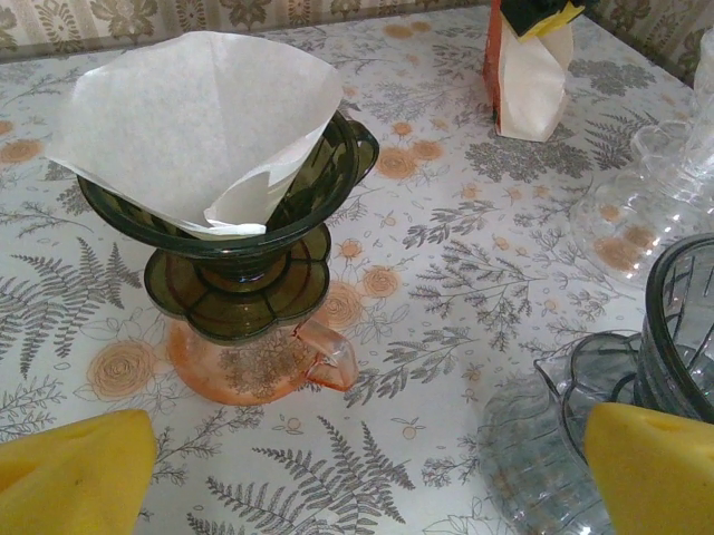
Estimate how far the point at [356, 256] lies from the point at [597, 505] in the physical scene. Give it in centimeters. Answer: 23 cm
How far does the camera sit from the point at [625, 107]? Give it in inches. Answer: 21 in
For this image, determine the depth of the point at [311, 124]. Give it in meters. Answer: 0.17 m
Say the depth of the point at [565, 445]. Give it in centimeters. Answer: 19 cm
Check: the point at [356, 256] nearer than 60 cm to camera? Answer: yes
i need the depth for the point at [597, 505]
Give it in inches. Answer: 8 in
